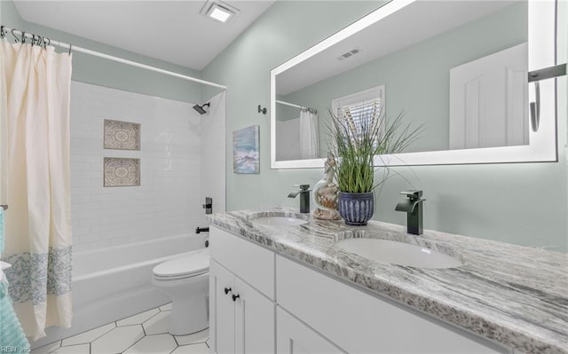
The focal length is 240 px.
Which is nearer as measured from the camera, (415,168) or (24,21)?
(415,168)

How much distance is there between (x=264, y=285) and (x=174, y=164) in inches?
93.1

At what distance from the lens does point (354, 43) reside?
1.22 m

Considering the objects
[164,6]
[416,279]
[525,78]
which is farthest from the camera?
[164,6]

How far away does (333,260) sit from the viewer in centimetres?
63

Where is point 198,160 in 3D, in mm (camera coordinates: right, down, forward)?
(-1082, -213, 2994)

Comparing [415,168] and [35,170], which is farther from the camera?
[35,170]

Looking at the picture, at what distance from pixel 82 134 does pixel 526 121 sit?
312cm

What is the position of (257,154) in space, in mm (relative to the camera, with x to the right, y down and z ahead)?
(-211, -179, 1911)

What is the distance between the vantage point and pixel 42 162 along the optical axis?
150 centimetres

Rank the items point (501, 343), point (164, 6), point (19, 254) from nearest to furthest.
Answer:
1. point (501, 343)
2. point (19, 254)
3. point (164, 6)

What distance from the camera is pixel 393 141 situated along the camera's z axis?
3.51ft

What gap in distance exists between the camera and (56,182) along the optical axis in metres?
1.53

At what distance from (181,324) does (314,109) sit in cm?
176

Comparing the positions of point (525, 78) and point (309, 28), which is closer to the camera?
point (525, 78)

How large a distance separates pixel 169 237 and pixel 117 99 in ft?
5.16

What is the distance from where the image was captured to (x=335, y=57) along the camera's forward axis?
1320 millimetres

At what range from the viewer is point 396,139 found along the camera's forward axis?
1.06 metres

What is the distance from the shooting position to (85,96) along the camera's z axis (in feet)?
7.48

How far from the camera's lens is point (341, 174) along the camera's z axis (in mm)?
1083

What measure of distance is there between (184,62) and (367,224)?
9.08 ft

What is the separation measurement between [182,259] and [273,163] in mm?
1088

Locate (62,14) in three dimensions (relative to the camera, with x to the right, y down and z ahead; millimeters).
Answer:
(-1805, -1324, 1932)
